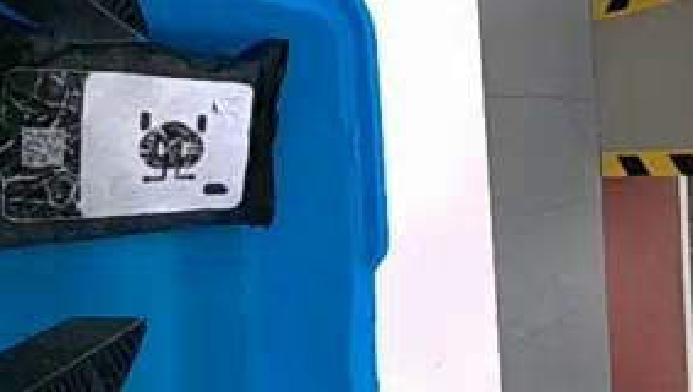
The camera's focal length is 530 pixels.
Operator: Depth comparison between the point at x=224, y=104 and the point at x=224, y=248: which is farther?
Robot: the point at x=224, y=248
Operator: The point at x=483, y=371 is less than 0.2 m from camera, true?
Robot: no
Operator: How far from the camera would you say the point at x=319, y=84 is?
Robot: 0.233 m
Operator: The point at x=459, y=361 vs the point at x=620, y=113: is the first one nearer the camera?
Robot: yes
